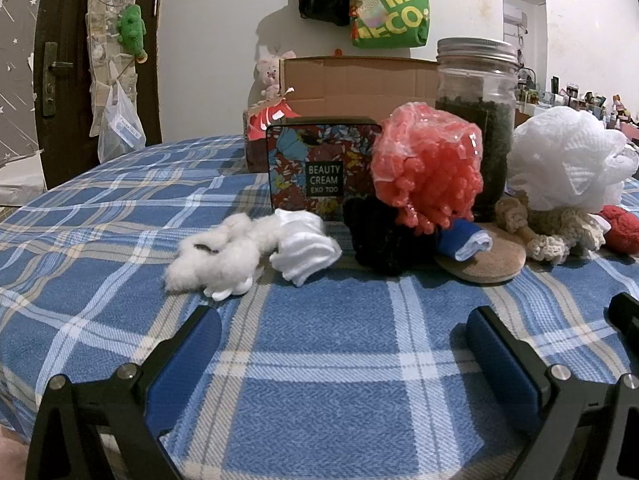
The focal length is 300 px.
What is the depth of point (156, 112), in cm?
124.1
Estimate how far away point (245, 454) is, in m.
0.062
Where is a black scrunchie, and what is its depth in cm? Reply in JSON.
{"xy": [389, 247], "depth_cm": 13.3}
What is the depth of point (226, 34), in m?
1.122
